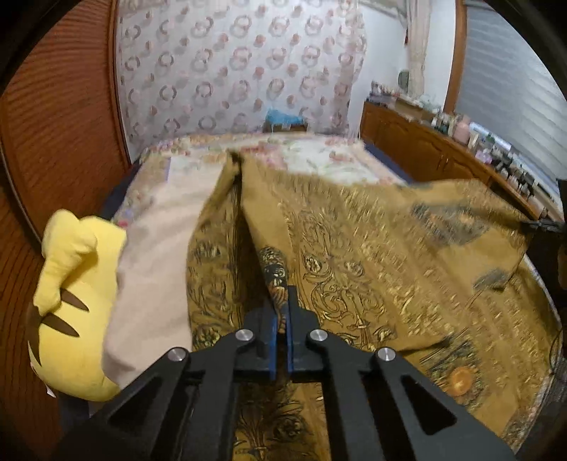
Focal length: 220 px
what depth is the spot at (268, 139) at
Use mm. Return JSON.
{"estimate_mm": 1230}
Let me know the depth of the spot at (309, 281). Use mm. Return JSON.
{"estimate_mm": 174}
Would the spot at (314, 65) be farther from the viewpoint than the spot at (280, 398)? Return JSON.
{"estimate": true}
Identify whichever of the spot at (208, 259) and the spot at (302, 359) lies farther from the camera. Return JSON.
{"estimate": "spot at (208, 259)"}
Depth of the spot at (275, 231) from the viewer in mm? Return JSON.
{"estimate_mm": 151}
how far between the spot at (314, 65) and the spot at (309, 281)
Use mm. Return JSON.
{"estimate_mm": 2065}
